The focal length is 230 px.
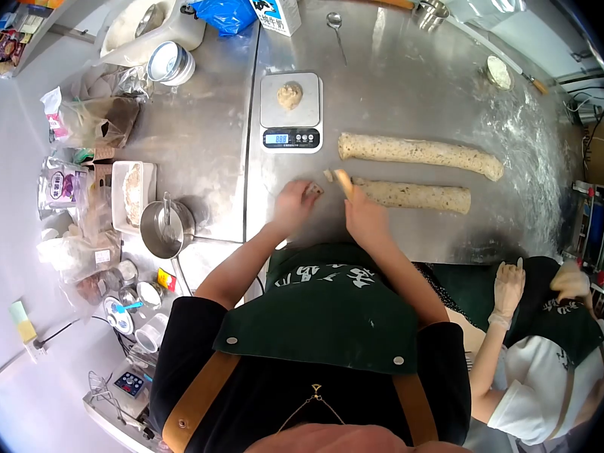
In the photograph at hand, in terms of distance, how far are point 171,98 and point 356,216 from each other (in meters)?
0.597

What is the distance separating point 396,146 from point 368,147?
6.8 centimetres

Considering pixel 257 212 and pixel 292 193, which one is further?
pixel 257 212

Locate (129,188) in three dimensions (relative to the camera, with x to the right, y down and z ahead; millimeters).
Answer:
(-522, -118, 556)

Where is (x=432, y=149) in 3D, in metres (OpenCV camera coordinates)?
(0.308, -0.179, 0.462)

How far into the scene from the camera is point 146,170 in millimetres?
528

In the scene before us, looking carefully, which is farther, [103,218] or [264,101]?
[103,218]

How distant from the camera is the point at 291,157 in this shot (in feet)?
1.775

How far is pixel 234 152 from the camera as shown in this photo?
0.548 m

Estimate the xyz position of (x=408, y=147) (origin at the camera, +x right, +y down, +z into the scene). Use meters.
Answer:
(0.248, -0.181, 0.473)

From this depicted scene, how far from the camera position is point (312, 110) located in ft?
1.555

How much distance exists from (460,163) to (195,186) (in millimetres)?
697

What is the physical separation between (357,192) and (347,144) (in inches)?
5.30

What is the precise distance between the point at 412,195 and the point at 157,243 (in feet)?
2.249

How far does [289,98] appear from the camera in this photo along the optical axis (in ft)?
1.442

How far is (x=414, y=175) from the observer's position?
53.8 cm

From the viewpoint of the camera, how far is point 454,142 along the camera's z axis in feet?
1.583

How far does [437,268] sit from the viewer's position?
762 mm

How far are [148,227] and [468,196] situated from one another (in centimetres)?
86.6

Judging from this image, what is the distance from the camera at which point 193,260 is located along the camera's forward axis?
629mm
